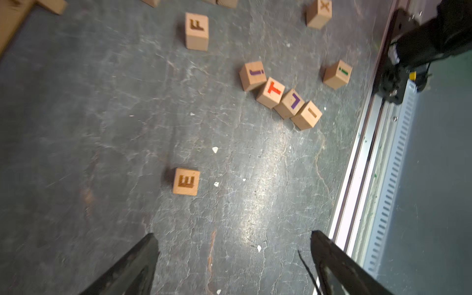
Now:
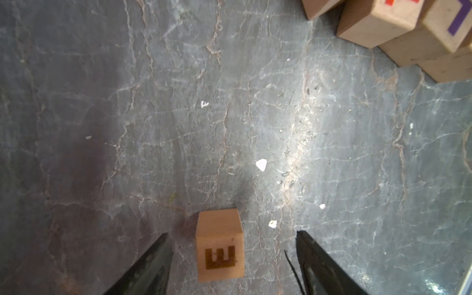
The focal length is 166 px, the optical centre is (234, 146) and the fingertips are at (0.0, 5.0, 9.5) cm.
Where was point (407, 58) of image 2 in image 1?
[284, 115]
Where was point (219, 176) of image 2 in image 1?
[192, 150]
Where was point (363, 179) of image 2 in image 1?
[266, 169]
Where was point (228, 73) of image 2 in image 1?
[206, 104]
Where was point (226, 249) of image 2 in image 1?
[189, 177]
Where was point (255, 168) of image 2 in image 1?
[211, 150]
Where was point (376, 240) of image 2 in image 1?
[272, 207]
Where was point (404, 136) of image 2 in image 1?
[286, 151]
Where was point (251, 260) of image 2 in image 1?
[200, 204]
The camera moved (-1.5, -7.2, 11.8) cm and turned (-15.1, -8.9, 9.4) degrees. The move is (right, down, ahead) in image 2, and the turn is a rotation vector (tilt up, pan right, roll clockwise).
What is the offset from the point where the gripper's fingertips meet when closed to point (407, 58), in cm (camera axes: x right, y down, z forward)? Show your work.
In image 1: (284, 115)
Lens distortion: small
Corrected for the turn = (284, 115) rotated by (15.1, 8.9, -9.4) degrees = (310, 51)
Shift in x = 310 − 407 = -97 px
Pixels from centre = 310 − 234 = 76 px
Depth = (focal length × move right − pixels from centre × move ahead) / shift = (166 × (-1.5) − 76 × 11.8) / (-97) = (-249 − 896.8) / (-97) = -1145.8 / (-97) = 11.8 cm
Right of the camera ≈ 12.4 cm
Down from the camera ≈ -5.9 cm
From the fingertips = (right, down, depth) − fingertips = (12.4, -5.9, 11.8) − (0.0, 5.0, 9.5) = (12.4, -10.9, 2.3) cm
If I closed now, would that point be between the fingertips? no
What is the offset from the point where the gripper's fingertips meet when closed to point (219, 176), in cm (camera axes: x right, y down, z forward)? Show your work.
In image 1: (192, 150)
Lens distortion: small
Corrected for the turn = (192, 150) rotated by (15.1, 8.9, -9.4) degrees = (216, 111)
Shift in y = 111 − 176 = -65 px
Pixels from centre = 111 − 146 = -35 px
Depth = (focal length × move down − pixels from centre × move ahead) / shift = (166 × (-7.2) − (-35) × 11.8) / (-65) = (-1195.2 − (-413)) / (-65) = -782.2 / (-65) = 12.0 cm
Right of the camera = (x − centre x) × depth / focal length = (219 − 234) × 12.0 / 166 = -1.1 cm
Down from the camera = (y − centre y) × depth / focal length = (176 − 146) × 12.0 / 166 = 2.2 cm
From the fingertips = (right, down, depth) − fingertips = (-1.1, 2.2, 12.0) − (0.0, 5.0, 9.5) = (-1.1, -2.8, 2.5) cm
If I closed now, would that point be between the fingertips? no
